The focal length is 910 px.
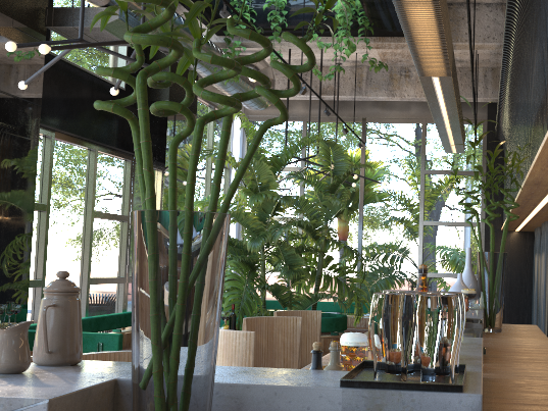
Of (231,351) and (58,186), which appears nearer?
(231,351)

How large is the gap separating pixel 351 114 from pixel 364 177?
150 cm

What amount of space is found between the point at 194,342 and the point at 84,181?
8047mm

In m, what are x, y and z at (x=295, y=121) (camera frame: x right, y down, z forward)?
(0.35, -1.36, 14.76)

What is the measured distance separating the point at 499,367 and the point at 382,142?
1082 centimetres

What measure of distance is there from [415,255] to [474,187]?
1419 mm

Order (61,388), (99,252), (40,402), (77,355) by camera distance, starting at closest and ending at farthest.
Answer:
1. (40,402)
2. (61,388)
3. (77,355)
4. (99,252)

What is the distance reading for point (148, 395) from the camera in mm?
1847

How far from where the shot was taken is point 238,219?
10850 mm

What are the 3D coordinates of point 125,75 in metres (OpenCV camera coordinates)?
(-0.31, -0.28, 1.99)

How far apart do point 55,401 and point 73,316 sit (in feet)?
1.74

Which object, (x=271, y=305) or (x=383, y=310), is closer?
(x=383, y=310)

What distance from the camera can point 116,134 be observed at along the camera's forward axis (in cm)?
1008

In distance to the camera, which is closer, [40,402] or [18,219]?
[40,402]

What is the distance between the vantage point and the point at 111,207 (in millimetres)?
10381

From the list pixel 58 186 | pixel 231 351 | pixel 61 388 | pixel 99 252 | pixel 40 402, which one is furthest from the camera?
pixel 99 252

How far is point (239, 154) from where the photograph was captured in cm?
1469

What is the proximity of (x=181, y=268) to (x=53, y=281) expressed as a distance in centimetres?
64

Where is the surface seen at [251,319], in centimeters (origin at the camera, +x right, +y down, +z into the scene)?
(-13, 70, 567)

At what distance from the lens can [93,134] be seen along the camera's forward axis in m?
9.51

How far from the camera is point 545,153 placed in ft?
13.9

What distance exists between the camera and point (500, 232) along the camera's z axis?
13.7 metres

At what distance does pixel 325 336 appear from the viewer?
1028 cm
